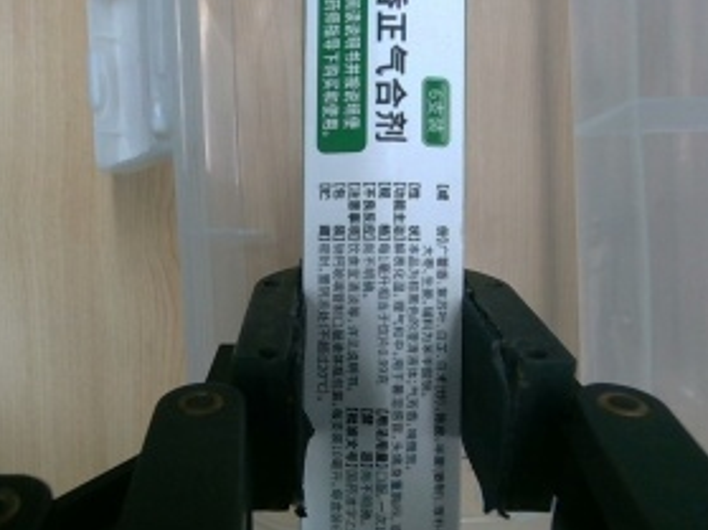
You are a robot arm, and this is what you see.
The spot at pixel 295,145 is further than the spot at pixel 399,407 by how much? -> 0.165 m.
Tell me how far into the scene the box at pixel 381,229 sits, measured from the camera. -> 0.095 m.
Which is farther away in this picture, the spot at pixel 577,252 or the spot at pixel 422,186? -> The spot at pixel 577,252.
Give me the depth of the spot at pixel 488,11. -> 0.267 m.
distance from camera to the spot at pixel 265,183? -> 0.259 m.
More than 0.2 m between the camera and the spot at pixel 673,303? -> Yes.
dist the box at pixel 381,229 to the spot at pixel 488,11? -> 0.215 m.
